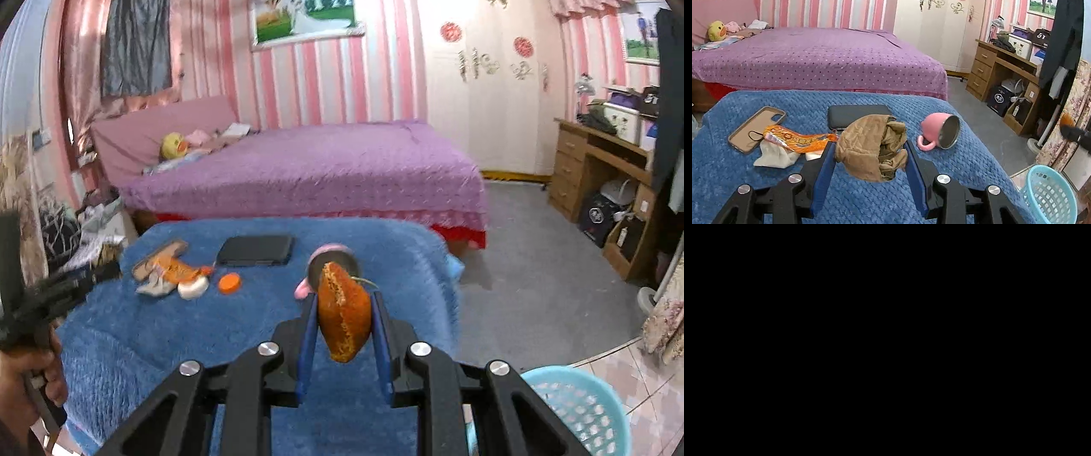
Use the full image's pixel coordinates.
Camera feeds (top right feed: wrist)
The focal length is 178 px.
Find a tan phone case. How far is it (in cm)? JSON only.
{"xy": [757, 128], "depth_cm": 33.5}
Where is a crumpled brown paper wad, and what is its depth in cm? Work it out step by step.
Location: (873, 147)
Edges: (871, 114), (871, 182)
Span in pixels = 182 - 114 = 68 px
Actual span ~ 4.5 cm
Depth = focal length * actual span / span in pixels = 178 * 4.5 / 68 = 11.8 cm
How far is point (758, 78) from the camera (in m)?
0.932
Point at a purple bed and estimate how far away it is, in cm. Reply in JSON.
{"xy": [811, 60], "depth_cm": 97.4}
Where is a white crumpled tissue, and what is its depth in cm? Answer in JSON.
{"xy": [775, 157], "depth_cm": 27.0}
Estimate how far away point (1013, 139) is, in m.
1.260
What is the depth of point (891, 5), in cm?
234.3
